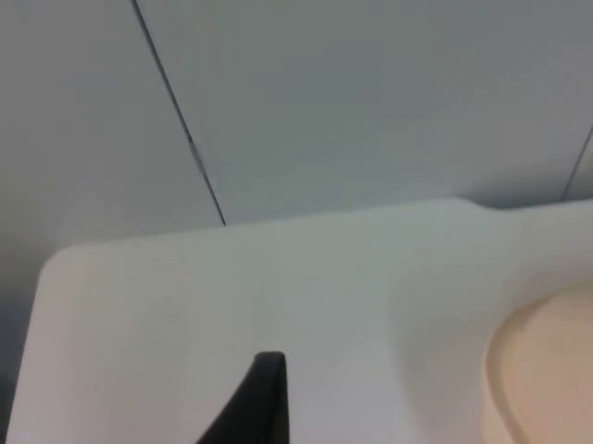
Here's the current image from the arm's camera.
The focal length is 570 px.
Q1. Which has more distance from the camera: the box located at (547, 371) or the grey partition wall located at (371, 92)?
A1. The grey partition wall

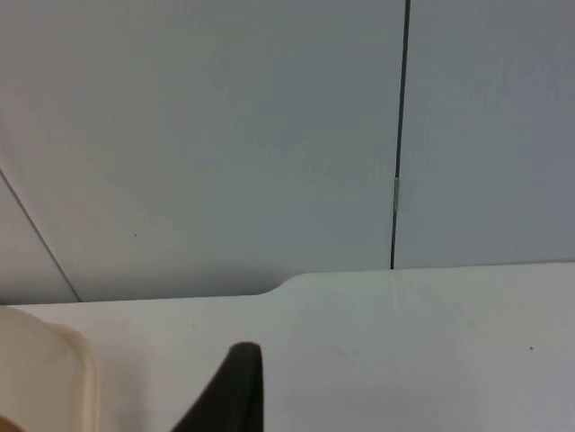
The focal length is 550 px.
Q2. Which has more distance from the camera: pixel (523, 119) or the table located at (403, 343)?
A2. The table located at (403, 343)

